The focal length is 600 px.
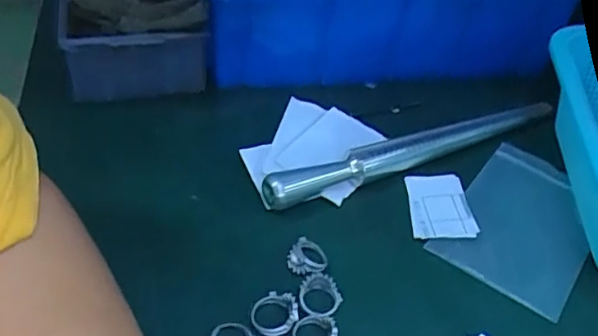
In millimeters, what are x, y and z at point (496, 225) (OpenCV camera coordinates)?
(119, 35, 363)

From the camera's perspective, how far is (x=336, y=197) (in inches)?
14.53

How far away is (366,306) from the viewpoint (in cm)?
31.8

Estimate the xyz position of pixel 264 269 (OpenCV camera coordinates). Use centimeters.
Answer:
(-1.9, 5.6, 32.9)

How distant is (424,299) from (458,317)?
0.065ft

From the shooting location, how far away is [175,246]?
0.350 m

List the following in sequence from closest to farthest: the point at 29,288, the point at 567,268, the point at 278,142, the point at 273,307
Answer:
the point at 29,288 < the point at 273,307 < the point at 567,268 < the point at 278,142

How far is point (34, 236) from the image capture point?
24.2 cm

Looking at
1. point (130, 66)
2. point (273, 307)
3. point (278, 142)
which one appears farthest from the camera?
point (130, 66)

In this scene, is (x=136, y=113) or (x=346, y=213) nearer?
(x=346, y=213)

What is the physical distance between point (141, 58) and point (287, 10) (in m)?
0.111

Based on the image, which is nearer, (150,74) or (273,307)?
(273,307)

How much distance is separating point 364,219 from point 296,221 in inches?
1.67

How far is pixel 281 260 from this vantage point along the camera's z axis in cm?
33.1

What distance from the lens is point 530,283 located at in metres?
0.337

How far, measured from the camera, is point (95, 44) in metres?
0.409

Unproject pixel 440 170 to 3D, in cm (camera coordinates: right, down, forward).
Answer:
(9.3, 0.1, 39.3)

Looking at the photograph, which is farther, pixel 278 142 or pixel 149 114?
pixel 149 114

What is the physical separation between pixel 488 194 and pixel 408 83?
10.8 cm

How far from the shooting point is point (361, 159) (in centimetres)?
37.5

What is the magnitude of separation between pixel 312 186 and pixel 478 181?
4.39 inches

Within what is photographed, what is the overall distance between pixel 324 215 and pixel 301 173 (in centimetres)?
2.9

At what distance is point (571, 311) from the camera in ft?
1.069
